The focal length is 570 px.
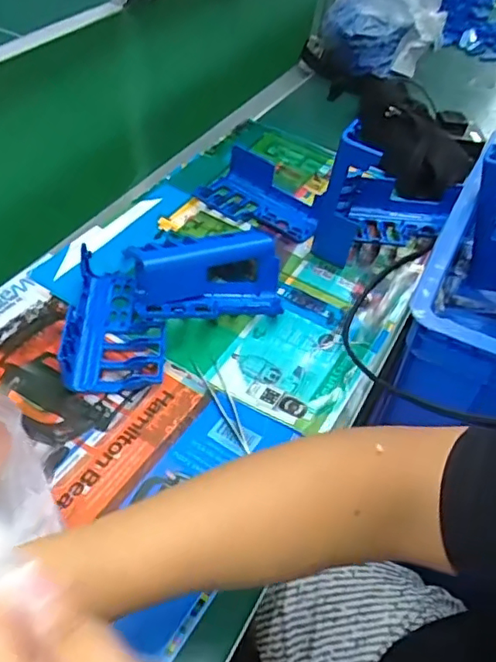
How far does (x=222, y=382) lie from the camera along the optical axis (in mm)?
553

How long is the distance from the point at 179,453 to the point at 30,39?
910 millimetres

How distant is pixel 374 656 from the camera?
55.2 cm

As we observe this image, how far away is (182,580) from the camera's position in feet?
1.027

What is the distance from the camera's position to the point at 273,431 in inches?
20.48

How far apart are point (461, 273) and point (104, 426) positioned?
1.562 feet

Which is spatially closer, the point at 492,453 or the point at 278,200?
the point at 492,453

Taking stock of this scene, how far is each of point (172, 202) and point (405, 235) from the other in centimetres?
30.7

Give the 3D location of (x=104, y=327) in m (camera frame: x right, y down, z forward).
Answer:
(-0.146, -0.003, 0.576)

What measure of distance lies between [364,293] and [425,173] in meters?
0.282

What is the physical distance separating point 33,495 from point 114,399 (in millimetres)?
170

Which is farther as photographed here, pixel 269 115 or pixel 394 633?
pixel 269 115

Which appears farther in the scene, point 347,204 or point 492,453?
point 347,204

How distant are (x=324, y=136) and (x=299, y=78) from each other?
260mm

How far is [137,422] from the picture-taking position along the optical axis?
511mm

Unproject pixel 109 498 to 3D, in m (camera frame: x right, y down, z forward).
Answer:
(-0.114, 0.137, 0.464)

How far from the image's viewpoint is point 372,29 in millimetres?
1003

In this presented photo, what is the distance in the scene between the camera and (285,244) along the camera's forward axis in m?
0.713

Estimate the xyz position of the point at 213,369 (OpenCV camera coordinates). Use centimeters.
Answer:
(-3.4, 3.8, 56.2)

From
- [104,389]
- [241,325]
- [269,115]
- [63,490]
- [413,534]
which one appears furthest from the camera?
[269,115]

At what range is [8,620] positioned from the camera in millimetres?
219

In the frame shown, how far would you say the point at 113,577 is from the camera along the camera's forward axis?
0.995 feet

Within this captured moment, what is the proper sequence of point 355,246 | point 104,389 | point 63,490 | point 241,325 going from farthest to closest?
point 355,246 > point 241,325 > point 104,389 > point 63,490
